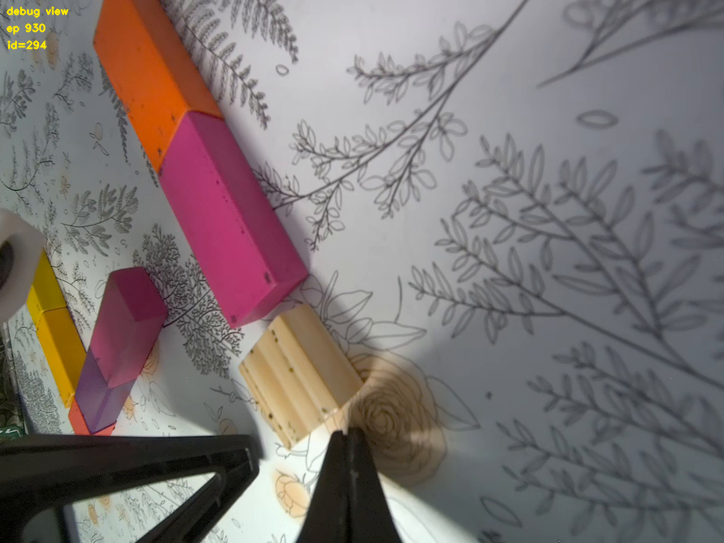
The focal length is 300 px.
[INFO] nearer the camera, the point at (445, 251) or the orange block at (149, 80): point at (445, 251)
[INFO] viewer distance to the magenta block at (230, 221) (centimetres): 8.8
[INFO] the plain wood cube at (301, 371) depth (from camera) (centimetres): 8.5
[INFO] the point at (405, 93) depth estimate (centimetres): 7.4
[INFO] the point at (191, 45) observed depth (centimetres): 10.7
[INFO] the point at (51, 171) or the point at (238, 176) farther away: point at (51, 171)
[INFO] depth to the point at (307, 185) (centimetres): 9.1
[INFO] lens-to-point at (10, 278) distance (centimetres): 10.6
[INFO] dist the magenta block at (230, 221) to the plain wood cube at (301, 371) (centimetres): 4.6
